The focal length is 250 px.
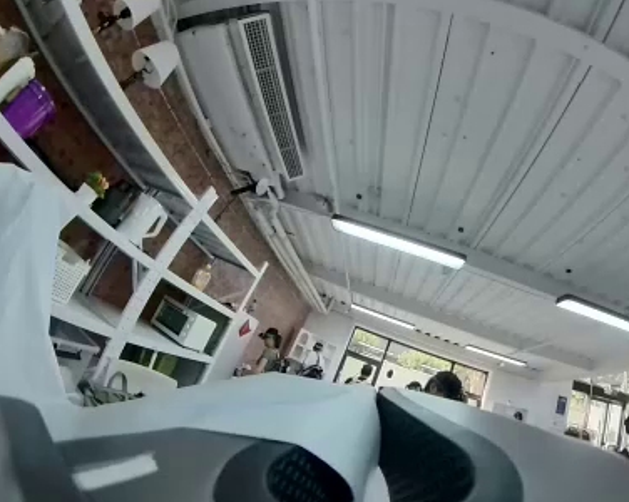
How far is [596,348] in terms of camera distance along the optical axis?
2.227 meters

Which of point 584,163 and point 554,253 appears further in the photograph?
point 554,253

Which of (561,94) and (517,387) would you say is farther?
(517,387)

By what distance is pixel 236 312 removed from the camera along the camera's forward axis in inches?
88.32

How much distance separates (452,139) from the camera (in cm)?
142.6

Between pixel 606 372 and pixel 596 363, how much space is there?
0.887 ft

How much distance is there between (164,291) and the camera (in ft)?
7.368

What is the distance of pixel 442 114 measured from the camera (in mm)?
1333

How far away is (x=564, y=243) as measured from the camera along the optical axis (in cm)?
144.5

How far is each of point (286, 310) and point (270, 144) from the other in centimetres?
350.4

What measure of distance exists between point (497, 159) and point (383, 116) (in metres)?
0.814

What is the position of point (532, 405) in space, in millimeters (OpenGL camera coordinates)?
(4571, -3409, -3611)

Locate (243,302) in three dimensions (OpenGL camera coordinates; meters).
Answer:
(-0.644, -0.446, -2.294)

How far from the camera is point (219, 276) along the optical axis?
9.572 ft

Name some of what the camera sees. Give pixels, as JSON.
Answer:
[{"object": "tablecloth", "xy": [181, 414]}]

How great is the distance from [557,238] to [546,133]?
0.989 meters

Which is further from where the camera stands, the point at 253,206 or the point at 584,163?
the point at 253,206

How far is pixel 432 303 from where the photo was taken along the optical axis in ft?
11.962
